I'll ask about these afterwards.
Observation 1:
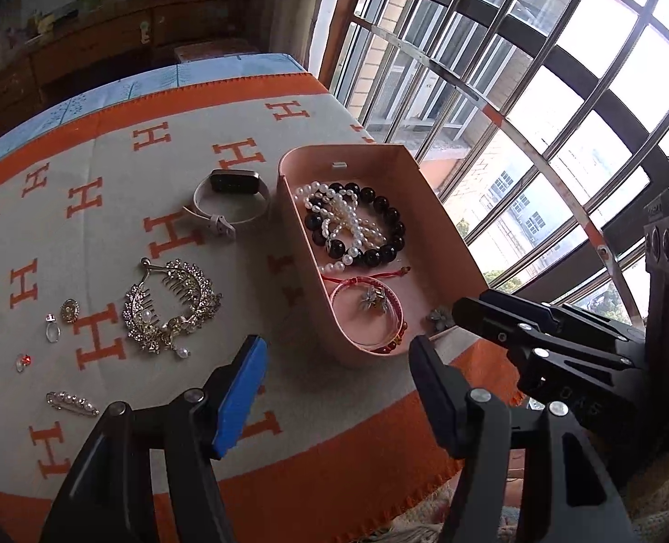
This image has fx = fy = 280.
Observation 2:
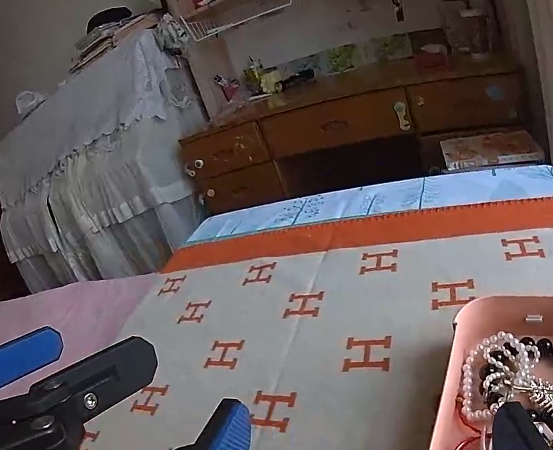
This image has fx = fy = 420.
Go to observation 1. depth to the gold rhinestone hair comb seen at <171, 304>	18 cm.
